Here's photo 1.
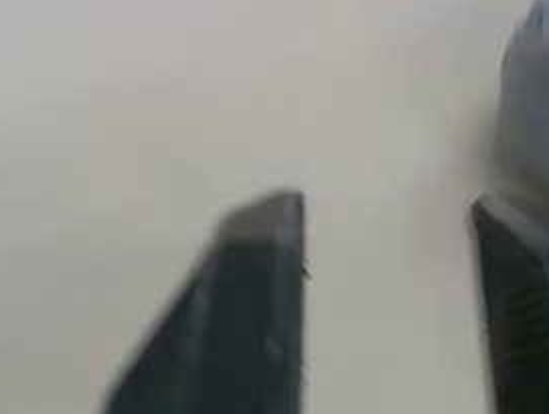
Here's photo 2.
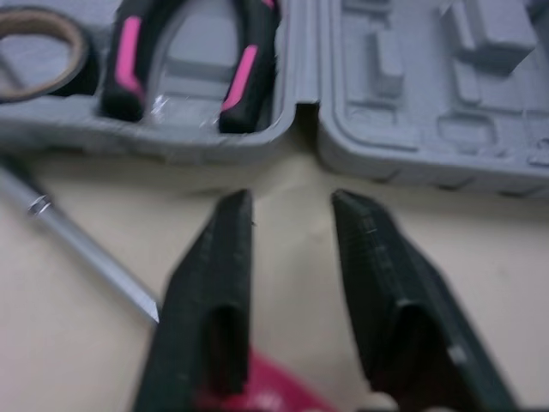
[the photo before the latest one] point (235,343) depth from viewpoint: 2.6 inches
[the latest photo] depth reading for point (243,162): 4.4 inches
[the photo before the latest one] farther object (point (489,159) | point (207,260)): point (489,159)
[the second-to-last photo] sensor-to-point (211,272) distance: 2.9 inches
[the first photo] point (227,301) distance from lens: 2.8 inches
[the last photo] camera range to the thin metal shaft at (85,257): 3.8 inches
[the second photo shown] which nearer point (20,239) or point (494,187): point (20,239)
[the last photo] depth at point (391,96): 4.8 inches
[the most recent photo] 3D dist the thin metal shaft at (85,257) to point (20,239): 0.8 inches
